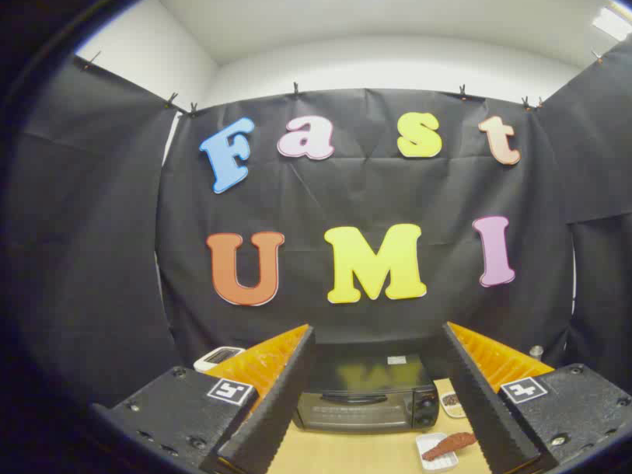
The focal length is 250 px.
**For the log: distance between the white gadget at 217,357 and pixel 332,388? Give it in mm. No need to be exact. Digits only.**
436

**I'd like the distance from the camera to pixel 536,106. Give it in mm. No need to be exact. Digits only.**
765

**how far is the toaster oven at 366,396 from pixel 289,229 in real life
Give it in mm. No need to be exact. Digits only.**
658

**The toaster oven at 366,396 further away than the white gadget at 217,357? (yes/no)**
no

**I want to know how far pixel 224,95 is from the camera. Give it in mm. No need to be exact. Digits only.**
1231

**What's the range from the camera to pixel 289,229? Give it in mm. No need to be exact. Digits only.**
894

